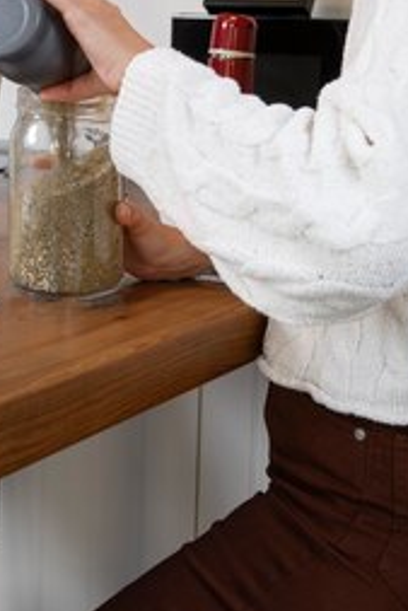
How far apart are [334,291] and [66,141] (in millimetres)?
299

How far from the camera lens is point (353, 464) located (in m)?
1.16

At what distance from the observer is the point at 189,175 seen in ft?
3.29

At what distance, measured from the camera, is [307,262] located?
97cm

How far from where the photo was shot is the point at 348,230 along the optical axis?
95 cm

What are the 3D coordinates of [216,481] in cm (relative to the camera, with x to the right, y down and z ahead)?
(2, 27, 210)

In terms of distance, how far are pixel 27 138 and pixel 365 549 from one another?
17.9 inches

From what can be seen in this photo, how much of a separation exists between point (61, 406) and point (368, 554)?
1.21 feet

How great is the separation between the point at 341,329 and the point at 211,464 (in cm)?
98

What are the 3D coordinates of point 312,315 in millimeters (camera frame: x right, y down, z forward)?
(82, 6, 1011)

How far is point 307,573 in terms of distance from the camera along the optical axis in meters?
1.17

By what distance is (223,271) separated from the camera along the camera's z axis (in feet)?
3.35

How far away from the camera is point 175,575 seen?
3.95 ft

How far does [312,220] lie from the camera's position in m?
0.96

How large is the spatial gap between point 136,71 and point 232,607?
0.46 meters

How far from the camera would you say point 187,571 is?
1.20 metres

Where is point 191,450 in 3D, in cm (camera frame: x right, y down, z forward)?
(-2, 22, 212)

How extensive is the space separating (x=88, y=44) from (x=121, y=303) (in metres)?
0.24
